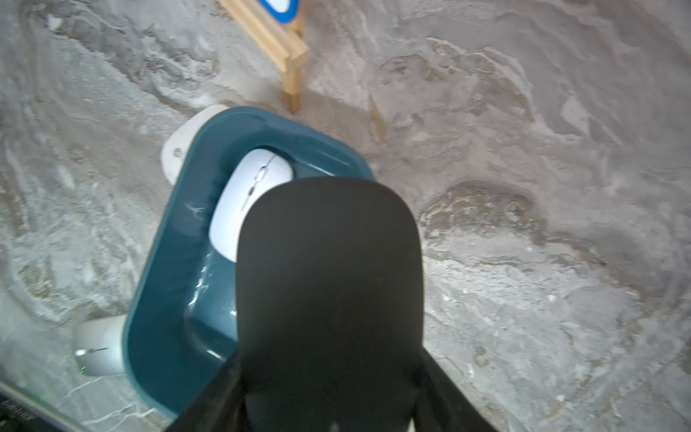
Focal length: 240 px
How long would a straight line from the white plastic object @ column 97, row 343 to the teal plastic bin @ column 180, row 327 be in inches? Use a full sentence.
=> The segment joining the white plastic object @ column 97, row 343 and the teal plastic bin @ column 180, row 327 has a length of 3.8 inches.
